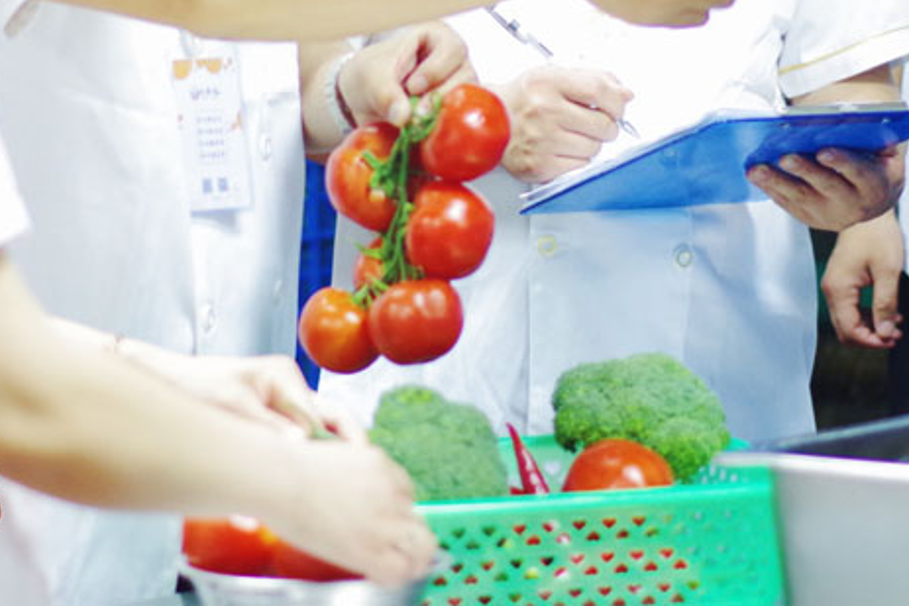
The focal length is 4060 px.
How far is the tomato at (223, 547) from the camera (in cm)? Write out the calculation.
Edges: (181, 541), (272, 552)
True size ≈ 5.4 cm
Size in pixels = √((272 − 181)² + (552 − 541)²) = 92 px
Depth = focal length × true size ÷ size in pixels = 4060 × 5.4 ÷ 92 = 238.3 cm
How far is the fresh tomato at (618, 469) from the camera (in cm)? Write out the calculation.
Edges: (563, 482), (674, 475)
True size ≈ 6.8 cm
Size in pixels = √((674 − 563)² + (482 − 475)²) = 111 px
Depth = focal length × true size ÷ size in pixels = 4060 × 6.8 ÷ 111 = 248.7 cm
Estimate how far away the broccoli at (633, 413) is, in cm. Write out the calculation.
Edges: (553, 391), (732, 439)
True size ≈ 11.7 cm
Size in pixels = √((732 − 553)² + (439 − 391)²) = 185 px
Depth = focal length × true size ÷ size in pixels = 4060 × 11.7 ÷ 185 = 256.8 cm
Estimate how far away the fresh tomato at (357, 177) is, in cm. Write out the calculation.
Edges: (379, 122), (377, 233)
True size ≈ 7.4 cm
Size in pixels = √((379 − 377)² + (233 − 122)²) = 111 px
Depth = focal length × true size ÷ size in pixels = 4060 × 7.4 ÷ 111 = 270.7 cm
